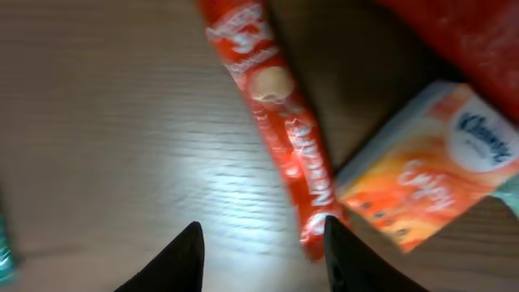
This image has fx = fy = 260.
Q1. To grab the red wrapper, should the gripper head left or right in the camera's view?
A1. right

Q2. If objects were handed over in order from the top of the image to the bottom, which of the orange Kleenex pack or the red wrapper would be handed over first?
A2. the red wrapper

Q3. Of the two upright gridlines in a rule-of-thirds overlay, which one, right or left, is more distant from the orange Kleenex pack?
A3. left

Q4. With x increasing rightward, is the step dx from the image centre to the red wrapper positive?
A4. yes

